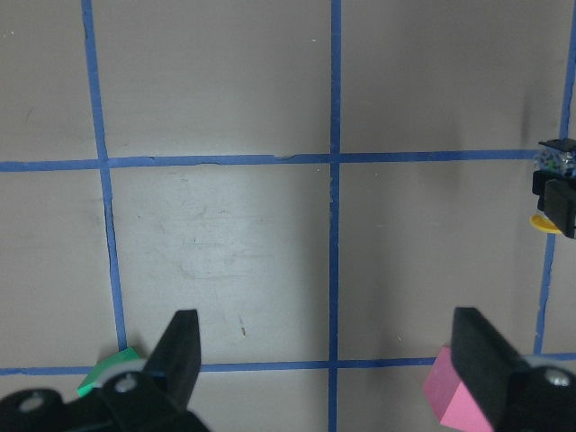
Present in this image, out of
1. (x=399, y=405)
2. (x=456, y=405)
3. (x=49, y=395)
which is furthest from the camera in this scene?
(x=399, y=405)

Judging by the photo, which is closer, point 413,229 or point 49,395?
point 49,395

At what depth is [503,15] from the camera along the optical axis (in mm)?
409

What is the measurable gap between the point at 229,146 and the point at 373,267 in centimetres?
20.1

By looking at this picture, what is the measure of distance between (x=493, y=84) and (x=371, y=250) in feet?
0.69

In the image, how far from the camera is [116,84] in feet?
1.36

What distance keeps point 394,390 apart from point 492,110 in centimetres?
33.2

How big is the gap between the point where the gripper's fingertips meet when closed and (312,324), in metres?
0.33

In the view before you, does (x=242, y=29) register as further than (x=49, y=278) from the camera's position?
No

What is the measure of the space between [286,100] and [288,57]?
0.04 m

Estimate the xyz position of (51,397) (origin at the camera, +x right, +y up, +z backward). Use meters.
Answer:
(-0.055, -0.041, -0.095)

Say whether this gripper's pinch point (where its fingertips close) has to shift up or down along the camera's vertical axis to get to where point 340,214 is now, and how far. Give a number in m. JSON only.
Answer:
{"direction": "up", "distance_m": 0.039}

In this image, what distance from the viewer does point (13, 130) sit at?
42.0 centimetres

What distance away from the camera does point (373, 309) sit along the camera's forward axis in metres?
0.47

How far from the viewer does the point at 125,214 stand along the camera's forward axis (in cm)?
44.2

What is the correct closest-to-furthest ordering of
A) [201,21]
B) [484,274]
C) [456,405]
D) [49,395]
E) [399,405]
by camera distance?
[49,395] < [201,21] < [456,405] < [484,274] < [399,405]

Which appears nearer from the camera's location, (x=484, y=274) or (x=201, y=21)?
(x=201, y=21)

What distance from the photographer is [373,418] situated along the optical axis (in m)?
0.50

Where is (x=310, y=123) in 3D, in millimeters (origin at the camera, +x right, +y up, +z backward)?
(15, 92, -427)

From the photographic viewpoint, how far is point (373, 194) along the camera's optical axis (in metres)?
0.45

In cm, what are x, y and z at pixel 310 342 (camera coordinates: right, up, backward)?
(1.8, -14.6, -48.0)

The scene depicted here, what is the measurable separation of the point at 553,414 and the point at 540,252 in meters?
0.44

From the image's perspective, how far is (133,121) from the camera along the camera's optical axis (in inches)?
16.59

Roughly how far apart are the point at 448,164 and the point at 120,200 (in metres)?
0.34

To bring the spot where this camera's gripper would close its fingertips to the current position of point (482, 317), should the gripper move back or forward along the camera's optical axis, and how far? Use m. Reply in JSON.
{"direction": "back", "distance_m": 0.026}

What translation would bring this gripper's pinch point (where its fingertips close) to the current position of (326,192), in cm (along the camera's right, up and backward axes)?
(2.1, 6.2, -28.3)

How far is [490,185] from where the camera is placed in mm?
446
